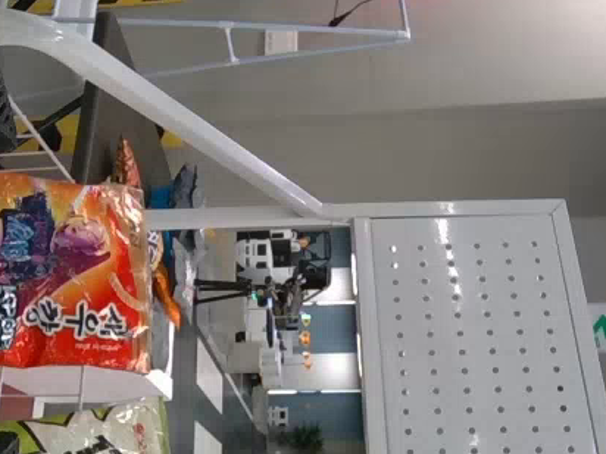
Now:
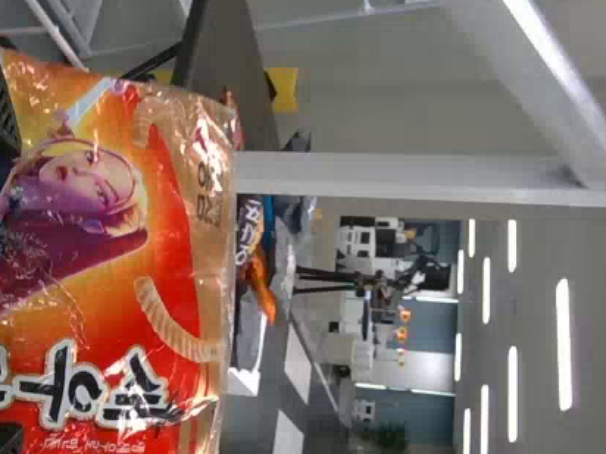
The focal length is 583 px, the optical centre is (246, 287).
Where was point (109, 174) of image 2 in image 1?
[92, 228]
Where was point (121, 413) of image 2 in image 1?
[107, 332]
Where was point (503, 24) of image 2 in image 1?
[242, 165]
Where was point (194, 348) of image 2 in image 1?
[135, 304]
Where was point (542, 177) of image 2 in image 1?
[285, 213]
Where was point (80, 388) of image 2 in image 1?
[89, 321]
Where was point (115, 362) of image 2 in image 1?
[103, 309]
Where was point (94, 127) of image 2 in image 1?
[83, 208]
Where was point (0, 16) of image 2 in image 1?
out of view
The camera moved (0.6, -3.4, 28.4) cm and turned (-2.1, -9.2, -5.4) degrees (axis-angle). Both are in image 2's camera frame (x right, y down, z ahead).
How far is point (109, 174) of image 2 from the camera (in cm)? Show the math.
Match in image 1: (92, 228)
Lens distortion: small
Corrected for the turn = (92, 228) rotated by (2.1, 9.2, 5.4) degrees = (195, 199)
Shift in x = 195 - 109 = 86 px
Pixels from centre = 195 - 246 = -51 px
Depth = (focal length · move right - pixels from centre · move ahead) / shift = (583 · 0.6 - (-51) · 28.4) / 86 = (349.8 - (-1448.4)) / 86 = 1798.2 / 86 = 20.9 cm
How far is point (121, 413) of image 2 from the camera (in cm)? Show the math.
Match in image 1: (107, 332)
Lens distortion: small
Corrected for the turn = (107, 332) rotated by (2.1, 9.2, 5.4) degrees = (201, 301)
Shift in y = 301 - 413 = -112 px
Pixels from centre = 301 - 287 = 14 px
Depth = (focal length · move down - pixels from centre · move ahead) / shift = (583 · (-3.4) - 14 · 28.4) / (-112) = (-1982.2 - 397.6) / (-112) = -2379.8 / (-112) = 21.2 cm
